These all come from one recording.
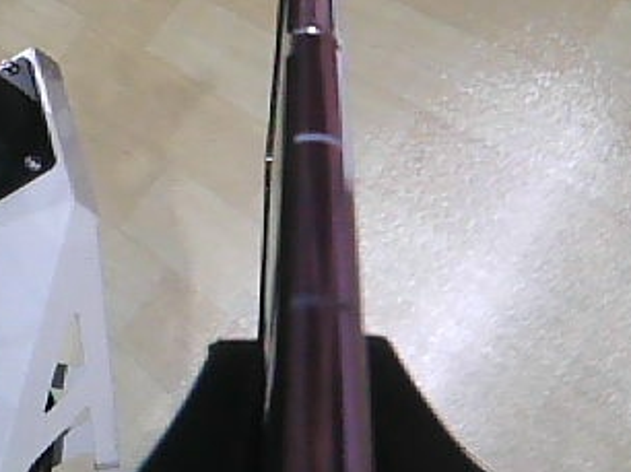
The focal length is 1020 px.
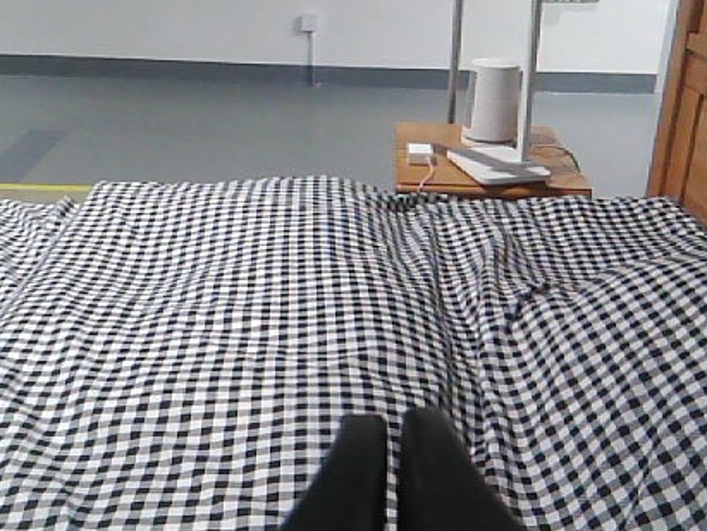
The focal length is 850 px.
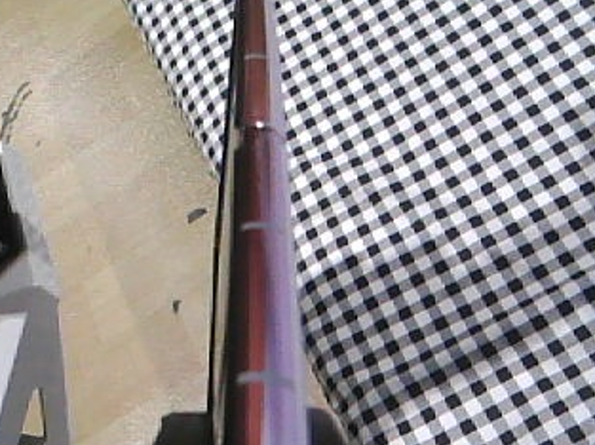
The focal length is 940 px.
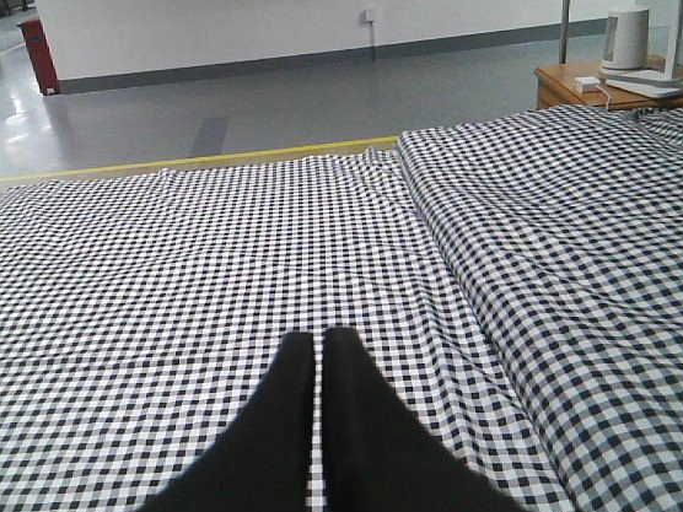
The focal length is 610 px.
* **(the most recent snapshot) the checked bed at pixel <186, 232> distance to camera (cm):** 118.9
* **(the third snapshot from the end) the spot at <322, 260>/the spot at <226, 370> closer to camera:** spot at <226, 370>
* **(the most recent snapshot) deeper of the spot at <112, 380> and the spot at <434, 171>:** spot at <434, 171>
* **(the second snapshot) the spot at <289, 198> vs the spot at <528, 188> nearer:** spot at <289, 198>
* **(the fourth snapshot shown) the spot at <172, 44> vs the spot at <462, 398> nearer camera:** spot at <462, 398>
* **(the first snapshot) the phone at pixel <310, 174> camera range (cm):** 11.6
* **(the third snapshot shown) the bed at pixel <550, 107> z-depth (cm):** 75.6
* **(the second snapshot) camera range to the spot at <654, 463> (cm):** 72.6
